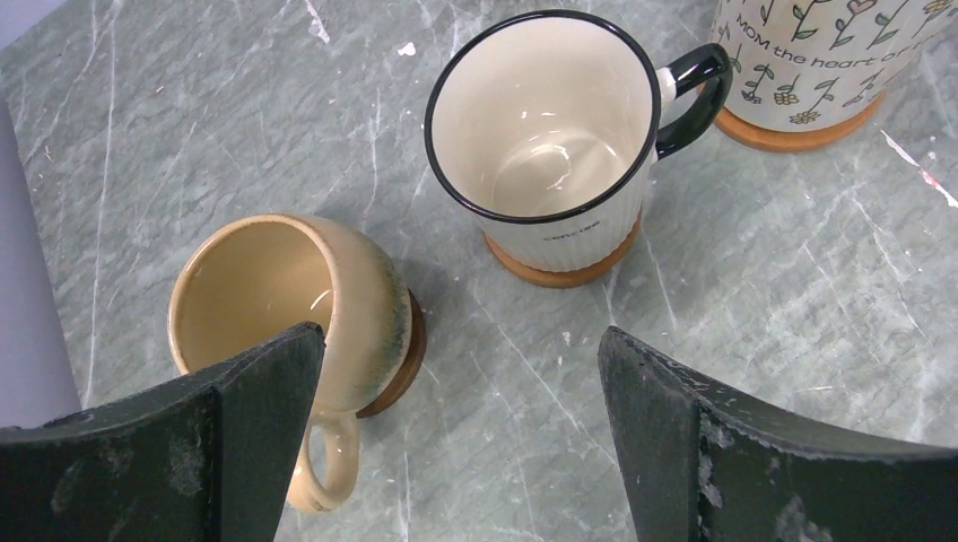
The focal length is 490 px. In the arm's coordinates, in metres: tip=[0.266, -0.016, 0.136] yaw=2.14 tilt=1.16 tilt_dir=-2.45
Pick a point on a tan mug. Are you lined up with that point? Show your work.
Tan mug: pixel (287, 300)
Where the gripper would land if it went straight down: (527, 364)
Gap right in the picture ≈ -0.127 m
Gap up in the picture ≈ 0.032 m
Picture right, in the arm's axes = (cos(yaw), sin(yaw)) = (cos(2.14), sin(2.14)) = (-0.539, 0.842)
Picture up, in the arm's axes = (-sin(yaw), cos(yaw)) = (-0.842, -0.539)
Move = gap right × picture right + gap up × picture up = -0.127 × (-0.539, 0.842) + 0.032 × (-0.842, -0.539) = (0.042, -0.124) m
Goal = tip + move = (0.266, -0.016) + (0.042, -0.124) = (0.308, -0.140) m
Distance to move = √(0.042² + (-0.124)²) = 0.131 m
Lined up (within 0.02 m)? 0.131 ≥ 0.02, so no
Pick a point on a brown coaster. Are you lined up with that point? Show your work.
Brown coaster: pixel (558, 271)
Where the gripper would land if it went straight down: (527, 364)
Gap right in the picture ≈ 0.021 m
Gap up in the picture ≈ 0.045 m
Picture right, in the arm's axes = (cos(yaw), sin(yaw)) = (cos(2.14), sin(2.14)) = (-0.539, 0.842)
Picture up, in the arm's axes = (-sin(yaw), cos(yaw)) = (-0.842, -0.539)
Move = gap right × picture right + gap up × picture up = 0.021 × (-0.539, 0.842) + 0.045 × (-0.842, -0.539) = (-0.049, -0.007) m
Goal = tip + move = (0.266, -0.016) + (-0.049, -0.007) = (0.217, -0.023) m
Distance to move = √((-0.049)² + (-0.007)²) = 0.049 m
Lined up (within 0.02 m)? 0.049 ≥ 0.02, so no
